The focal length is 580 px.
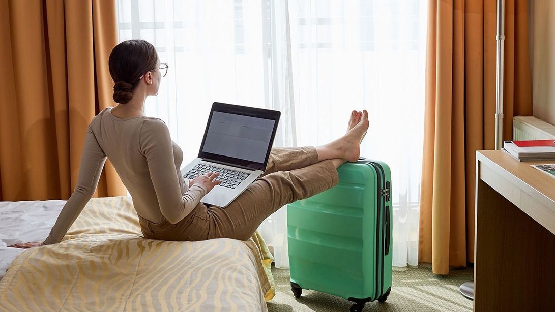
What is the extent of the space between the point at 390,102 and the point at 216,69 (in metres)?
0.93

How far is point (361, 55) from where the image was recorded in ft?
9.74

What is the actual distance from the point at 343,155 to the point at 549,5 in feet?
4.00

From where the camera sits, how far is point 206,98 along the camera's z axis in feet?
9.90

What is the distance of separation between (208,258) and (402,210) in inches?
66.0

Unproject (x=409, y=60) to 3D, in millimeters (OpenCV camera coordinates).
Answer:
(679, -491, 2977)

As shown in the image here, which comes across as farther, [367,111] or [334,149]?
[367,111]

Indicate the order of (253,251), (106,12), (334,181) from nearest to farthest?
(253,251) → (334,181) → (106,12)

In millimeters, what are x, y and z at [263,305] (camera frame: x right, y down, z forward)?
(-40, 423, 1628)

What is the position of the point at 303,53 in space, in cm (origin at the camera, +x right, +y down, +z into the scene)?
(13, -53, 300)

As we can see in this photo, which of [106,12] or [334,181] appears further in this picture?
[106,12]

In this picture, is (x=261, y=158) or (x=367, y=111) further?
(x=367, y=111)

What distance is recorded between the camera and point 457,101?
2890mm

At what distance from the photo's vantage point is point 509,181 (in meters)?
1.77

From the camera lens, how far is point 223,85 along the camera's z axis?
302cm

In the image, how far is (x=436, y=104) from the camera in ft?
9.41

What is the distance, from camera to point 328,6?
2.94 m

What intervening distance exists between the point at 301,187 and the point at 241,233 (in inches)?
13.5

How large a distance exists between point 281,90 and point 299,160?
0.65 metres

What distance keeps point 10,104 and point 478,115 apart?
238cm

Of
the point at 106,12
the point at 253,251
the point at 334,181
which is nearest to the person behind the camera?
the point at 253,251

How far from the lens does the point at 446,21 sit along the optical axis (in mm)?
2807

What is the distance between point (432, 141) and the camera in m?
2.95
